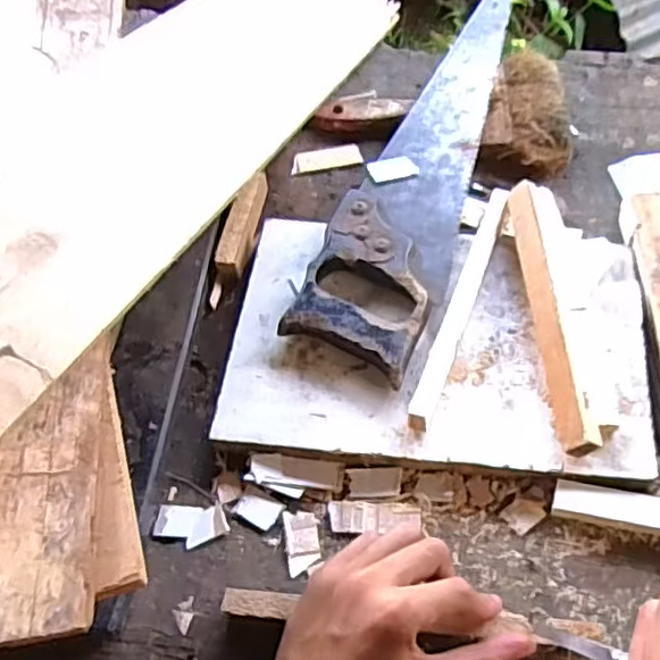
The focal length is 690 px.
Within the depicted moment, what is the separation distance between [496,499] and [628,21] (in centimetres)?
206.0

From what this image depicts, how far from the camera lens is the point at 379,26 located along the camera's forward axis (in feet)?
2.256

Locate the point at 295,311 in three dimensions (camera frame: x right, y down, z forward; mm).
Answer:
(-21, -11, 465)

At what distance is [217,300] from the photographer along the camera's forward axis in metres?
0.532

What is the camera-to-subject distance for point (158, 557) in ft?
1.377

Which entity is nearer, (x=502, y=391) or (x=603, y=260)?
(x=502, y=391)

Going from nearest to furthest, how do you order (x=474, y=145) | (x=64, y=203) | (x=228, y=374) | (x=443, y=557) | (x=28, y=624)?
(x=28, y=624) < (x=443, y=557) < (x=64, y=203) < (x=228, y=374) < (x=474, y=145)

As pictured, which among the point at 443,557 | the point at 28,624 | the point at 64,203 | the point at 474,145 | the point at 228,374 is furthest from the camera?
the point at 474,145

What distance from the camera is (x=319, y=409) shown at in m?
0.448

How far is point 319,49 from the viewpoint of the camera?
2.059 feet

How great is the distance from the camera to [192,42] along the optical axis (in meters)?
0.565

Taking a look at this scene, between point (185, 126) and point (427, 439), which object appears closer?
point (427, 439)

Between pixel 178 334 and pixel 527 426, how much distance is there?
249 mm

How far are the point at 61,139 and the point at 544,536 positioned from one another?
0.383m

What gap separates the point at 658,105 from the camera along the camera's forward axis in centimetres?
63.3

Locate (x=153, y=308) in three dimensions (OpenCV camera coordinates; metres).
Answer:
(-0.122, -0.013, 0.505)

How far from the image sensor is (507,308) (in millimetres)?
483

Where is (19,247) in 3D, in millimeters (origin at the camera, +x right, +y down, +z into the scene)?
(-162, -42, 392)

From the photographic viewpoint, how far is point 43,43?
21.24 inches

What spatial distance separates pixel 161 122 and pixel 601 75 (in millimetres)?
418

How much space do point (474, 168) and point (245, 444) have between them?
0.939 ft

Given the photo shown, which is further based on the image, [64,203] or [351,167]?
[351,167]

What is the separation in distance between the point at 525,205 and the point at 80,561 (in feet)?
1.217
